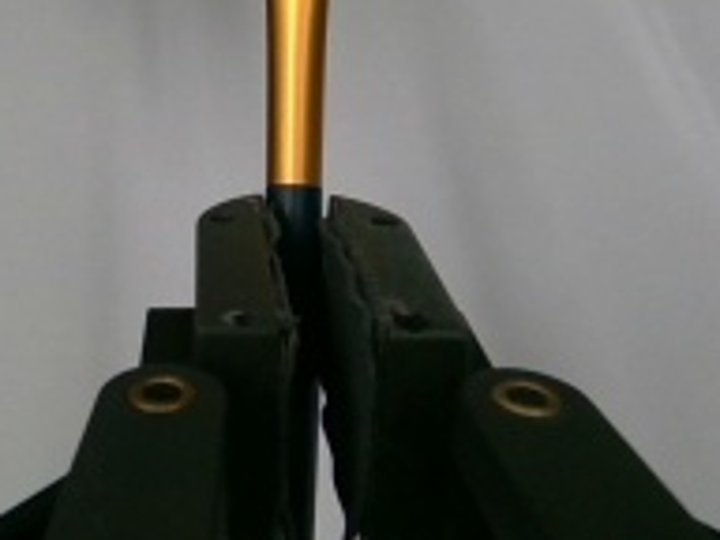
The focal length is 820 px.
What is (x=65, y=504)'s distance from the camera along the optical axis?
2.15 inches

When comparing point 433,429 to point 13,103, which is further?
point 13,103

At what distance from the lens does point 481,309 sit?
232 mm

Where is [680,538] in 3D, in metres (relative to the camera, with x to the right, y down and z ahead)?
(0.020, 0.017, 0.059)

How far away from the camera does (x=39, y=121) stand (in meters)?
0.253

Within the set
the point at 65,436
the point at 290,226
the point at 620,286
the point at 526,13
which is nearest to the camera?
the point at 290,226

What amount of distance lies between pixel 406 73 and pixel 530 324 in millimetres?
91

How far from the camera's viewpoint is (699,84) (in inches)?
10.55

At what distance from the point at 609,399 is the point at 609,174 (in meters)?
0.068

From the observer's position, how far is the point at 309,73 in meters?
0.087

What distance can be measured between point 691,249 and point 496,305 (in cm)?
5.7

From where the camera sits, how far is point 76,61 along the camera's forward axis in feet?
0.868

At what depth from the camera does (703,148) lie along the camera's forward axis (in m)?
0.258

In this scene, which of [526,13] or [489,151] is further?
[526,13]

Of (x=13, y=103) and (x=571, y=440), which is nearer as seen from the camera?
(x=571, y=440)

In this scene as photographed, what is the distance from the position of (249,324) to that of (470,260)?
0.169 metres

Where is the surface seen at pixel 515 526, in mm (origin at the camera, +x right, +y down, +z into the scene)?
(10, 18, 61)

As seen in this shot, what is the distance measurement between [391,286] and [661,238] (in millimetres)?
181

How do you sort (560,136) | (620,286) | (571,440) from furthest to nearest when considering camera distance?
(560,136), (620,286), (571,440)

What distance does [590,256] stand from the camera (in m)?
0.240

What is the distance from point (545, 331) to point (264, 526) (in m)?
0.164

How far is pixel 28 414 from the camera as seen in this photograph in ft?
0.694

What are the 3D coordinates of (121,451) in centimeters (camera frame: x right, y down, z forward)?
(-1.8, 1.4, 6.1)
